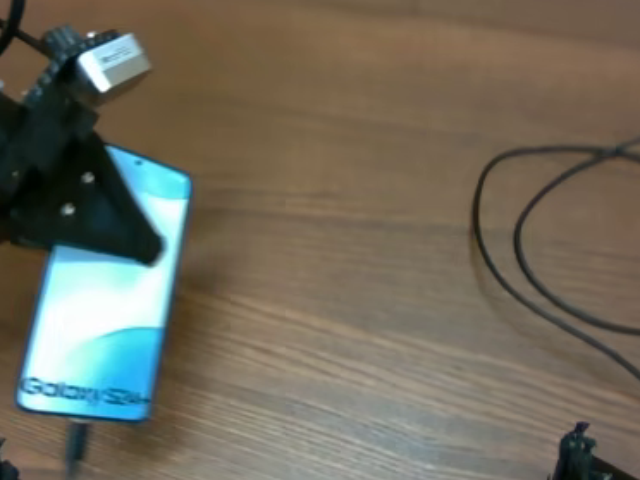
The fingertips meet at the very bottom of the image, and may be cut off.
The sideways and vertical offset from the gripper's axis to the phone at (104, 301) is 9.8 cm to the left and 7.1 cm down.
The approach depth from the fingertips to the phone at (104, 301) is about 19.9 cm.
